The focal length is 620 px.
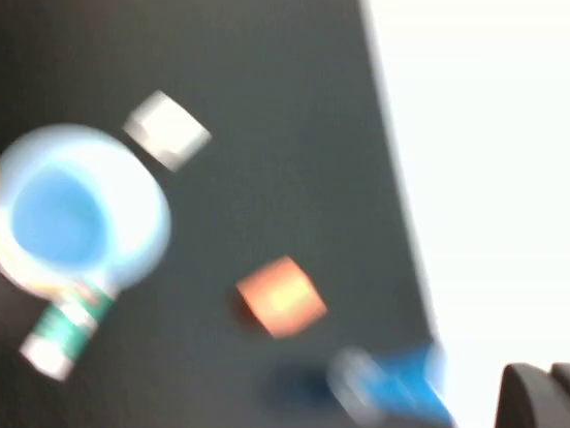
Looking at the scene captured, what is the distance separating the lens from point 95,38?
50.9 centimetres

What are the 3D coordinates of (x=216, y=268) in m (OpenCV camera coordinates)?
(-0.057, 0.045, 0.513)

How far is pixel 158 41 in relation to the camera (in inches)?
21.20

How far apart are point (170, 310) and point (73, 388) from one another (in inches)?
3.52

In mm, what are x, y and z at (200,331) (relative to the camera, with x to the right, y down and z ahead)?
(-67, 93, 493)

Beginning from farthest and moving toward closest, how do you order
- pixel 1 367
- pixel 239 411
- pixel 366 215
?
pixel 366 215, pixel 239 411, pixel 1 367

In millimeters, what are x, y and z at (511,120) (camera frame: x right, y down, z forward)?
(229, -94, 635)

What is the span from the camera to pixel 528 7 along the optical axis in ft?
2.06

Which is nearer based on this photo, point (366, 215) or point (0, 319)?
point (0, 319)

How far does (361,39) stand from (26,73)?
0.34 metres

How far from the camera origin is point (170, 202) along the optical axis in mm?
506

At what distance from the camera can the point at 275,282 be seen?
1.765ft

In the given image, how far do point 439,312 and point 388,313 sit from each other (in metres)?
0.07

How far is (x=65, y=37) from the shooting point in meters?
0.50

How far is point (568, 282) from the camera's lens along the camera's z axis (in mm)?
610

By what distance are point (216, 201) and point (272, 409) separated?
0.18 metres

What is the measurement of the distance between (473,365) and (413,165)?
0.704 feet

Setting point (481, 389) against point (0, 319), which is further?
point (481, 389)

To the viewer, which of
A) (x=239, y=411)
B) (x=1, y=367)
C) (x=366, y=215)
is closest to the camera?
(x=1, y=367)

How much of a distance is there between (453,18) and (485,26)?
0.04 meters

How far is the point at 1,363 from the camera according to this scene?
0.41 metres

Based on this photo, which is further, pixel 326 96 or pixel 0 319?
pixel 326 96

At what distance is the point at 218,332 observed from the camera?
1.644ft
